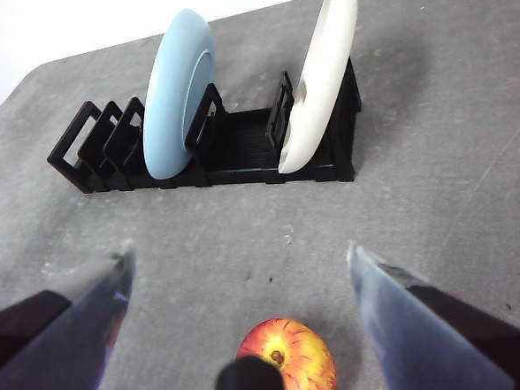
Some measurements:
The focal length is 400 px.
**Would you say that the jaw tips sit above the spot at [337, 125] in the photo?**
No.

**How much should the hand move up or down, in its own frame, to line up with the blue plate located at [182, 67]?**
It's 30 millimetres up in the gripper's frame.

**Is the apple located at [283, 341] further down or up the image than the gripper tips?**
In the image, the apple located at [283, 341] appears further down.

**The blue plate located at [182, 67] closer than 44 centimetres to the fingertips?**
yes

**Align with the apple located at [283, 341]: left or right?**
Right, I think.

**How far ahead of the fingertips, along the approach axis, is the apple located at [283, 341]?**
Still 113 millimetres.

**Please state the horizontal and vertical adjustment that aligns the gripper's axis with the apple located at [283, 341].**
You'd move 29 millimetres right and 145 millimetres down.

